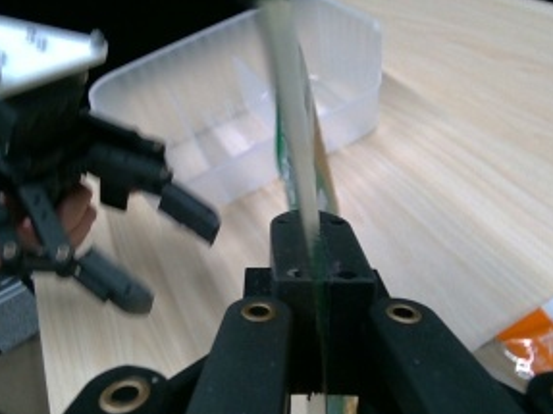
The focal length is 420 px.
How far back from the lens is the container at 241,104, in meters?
About 0.458 m.
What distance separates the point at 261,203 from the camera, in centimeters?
I'd say 36.5 cm.
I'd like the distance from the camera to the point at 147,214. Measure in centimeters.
That's 38.7 cm.
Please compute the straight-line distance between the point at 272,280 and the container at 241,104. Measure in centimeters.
I'd say 40.1 cm.
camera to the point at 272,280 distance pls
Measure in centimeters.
7.9 cm or so.
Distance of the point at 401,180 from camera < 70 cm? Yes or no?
Yes.
